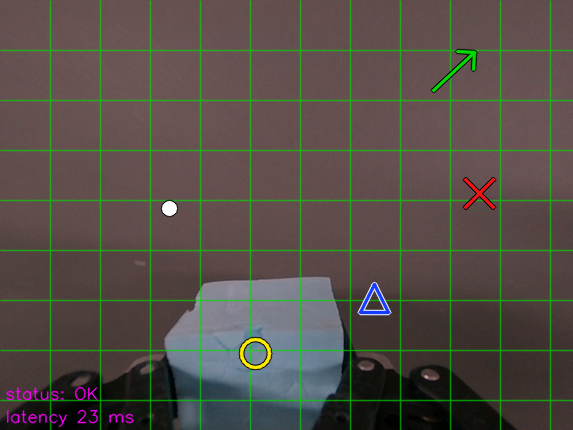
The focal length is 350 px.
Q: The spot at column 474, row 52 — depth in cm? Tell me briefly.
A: 25.2 cm from the camera.
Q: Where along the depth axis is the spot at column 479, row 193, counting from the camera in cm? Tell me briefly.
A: Roughly 26.2 cm from the viewpoint.
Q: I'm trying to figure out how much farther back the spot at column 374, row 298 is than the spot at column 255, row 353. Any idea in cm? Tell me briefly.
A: Depth difference is 15.4 cm.
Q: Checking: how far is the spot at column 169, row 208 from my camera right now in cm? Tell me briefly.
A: Approximately 26.6 cm.
